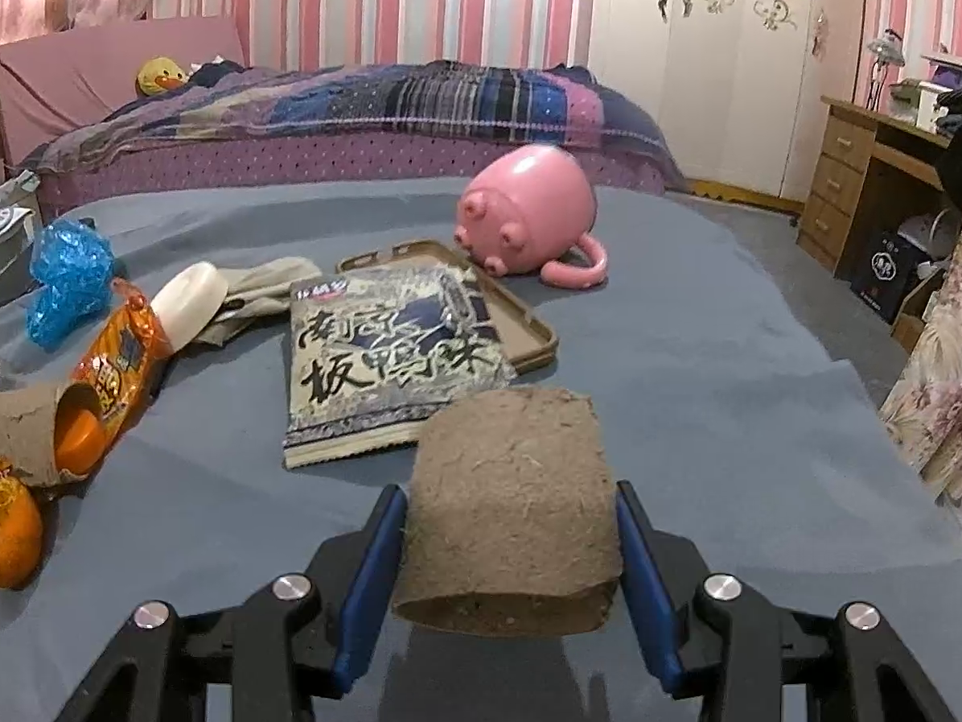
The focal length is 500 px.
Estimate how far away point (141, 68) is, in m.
1.609
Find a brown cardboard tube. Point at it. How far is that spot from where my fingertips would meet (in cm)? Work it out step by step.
Where the fingertips would meet: pixel (507, 500), depth: about 12.9 cm
Brown cardboard tube: pixel (510, 520), depth: about 10.0 cm
Ahead = object depth - fingertip depth = 10.0 - 12.9 = -2.9 cm
Right of the fingertips: about 0.0 cm
Down from the fingertips: about -0.4 cm
Distance = sqrt(ahead^2 + right^2 + down^2) = sqrt((-2.9)^2 + 0.0^2 + (-0.4)^2) = 2.9 cm
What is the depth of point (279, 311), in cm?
24.6
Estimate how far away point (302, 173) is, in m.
1.121
